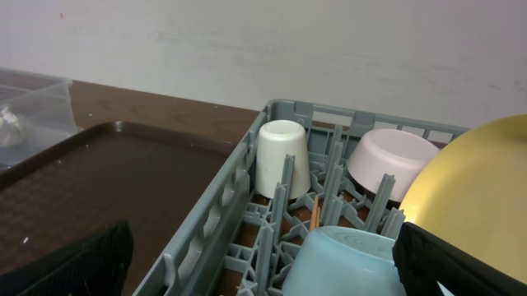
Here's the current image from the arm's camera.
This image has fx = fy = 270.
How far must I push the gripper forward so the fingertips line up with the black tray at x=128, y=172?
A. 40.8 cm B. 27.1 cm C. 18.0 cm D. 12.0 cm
B. 27.1 cm
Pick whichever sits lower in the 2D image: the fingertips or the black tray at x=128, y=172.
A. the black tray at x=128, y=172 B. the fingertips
B. the fingertips
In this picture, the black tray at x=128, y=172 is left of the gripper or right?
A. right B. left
B. left
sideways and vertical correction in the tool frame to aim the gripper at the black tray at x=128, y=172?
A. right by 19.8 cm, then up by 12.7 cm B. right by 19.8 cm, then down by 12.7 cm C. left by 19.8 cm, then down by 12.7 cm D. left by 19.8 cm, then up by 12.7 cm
C. left by 19.8 cm, then down by 12.7 cm
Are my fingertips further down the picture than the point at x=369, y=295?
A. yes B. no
B. no
